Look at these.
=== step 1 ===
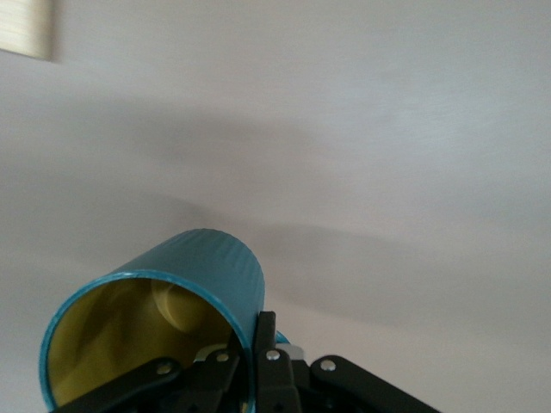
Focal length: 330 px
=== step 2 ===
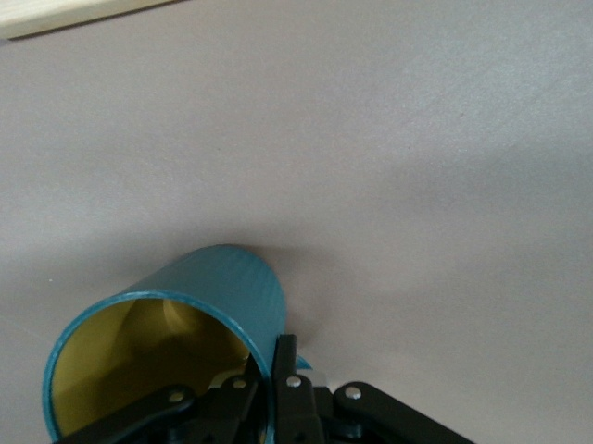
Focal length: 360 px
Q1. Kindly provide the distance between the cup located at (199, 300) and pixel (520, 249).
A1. 17.4 centimeters.

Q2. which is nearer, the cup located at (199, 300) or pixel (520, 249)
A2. The cup located at (199, 300).

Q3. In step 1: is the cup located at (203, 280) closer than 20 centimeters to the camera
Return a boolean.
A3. True

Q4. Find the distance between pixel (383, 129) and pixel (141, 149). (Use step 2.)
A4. 13.7 centimeters.

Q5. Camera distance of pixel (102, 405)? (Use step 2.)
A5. 15.4 centimeters.

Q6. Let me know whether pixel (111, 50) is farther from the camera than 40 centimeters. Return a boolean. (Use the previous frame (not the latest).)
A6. False

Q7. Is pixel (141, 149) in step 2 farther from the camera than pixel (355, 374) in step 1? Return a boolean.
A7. True

